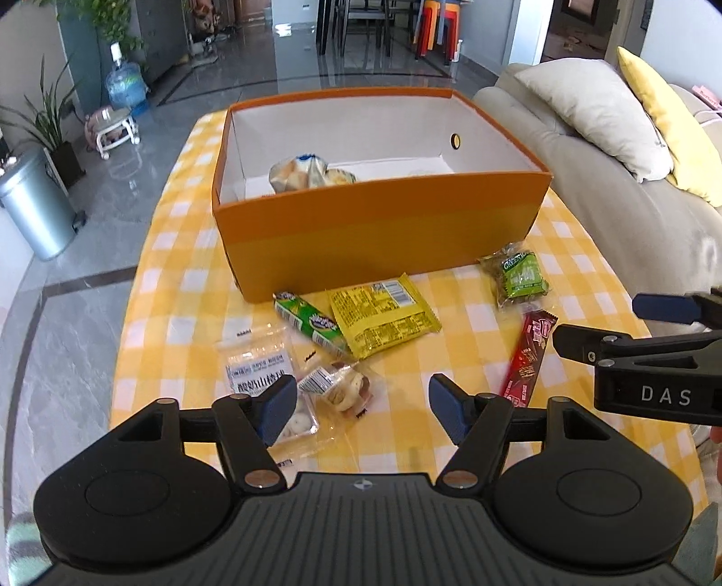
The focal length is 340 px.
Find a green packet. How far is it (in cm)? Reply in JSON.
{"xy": [289, 306], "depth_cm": 27.8}
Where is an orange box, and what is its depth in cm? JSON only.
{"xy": [432, 200], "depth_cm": 25.2}
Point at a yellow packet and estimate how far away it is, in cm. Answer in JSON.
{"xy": [377, 316], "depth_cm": 27.4}
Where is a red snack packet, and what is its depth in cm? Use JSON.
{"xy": [522, 373], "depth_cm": 25.2}
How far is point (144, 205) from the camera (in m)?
1.028
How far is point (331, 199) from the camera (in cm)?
22.9
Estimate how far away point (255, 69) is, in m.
2.055
